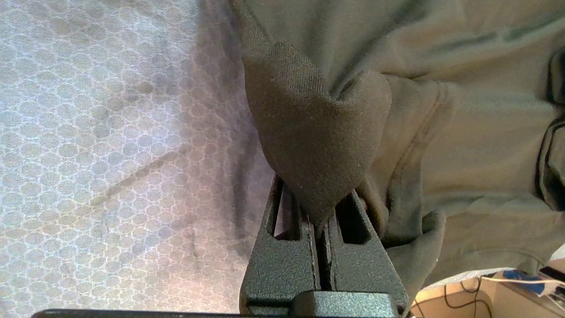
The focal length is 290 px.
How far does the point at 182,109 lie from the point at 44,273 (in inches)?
4.18

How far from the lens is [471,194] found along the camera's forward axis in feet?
0.777

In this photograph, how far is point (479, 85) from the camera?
215mm

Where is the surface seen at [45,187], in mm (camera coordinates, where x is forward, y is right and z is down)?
(138, -114, 12)

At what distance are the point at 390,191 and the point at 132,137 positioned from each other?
16.5 cm

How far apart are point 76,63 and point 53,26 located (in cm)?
1.7

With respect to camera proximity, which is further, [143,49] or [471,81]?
[471,81]

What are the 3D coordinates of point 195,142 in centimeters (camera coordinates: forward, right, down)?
(15.9, -4.8, -1.2)

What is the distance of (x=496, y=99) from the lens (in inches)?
8.74

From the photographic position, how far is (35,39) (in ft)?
0.409

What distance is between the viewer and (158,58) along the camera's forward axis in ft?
0.471

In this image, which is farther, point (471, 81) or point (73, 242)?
point (471, 81)

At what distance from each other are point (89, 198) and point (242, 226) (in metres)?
0.083

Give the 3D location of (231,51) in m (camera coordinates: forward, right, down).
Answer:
(0.157, -0.028, -0.061)

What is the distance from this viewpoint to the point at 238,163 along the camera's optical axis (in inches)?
6.74

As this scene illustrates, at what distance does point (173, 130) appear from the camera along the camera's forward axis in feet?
0.501

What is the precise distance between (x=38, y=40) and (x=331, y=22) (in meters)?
0.141

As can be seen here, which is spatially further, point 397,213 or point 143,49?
point 397,213

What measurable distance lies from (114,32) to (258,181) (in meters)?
0.107

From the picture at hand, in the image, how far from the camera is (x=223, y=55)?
156mm

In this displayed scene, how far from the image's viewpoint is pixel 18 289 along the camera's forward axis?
0.137m
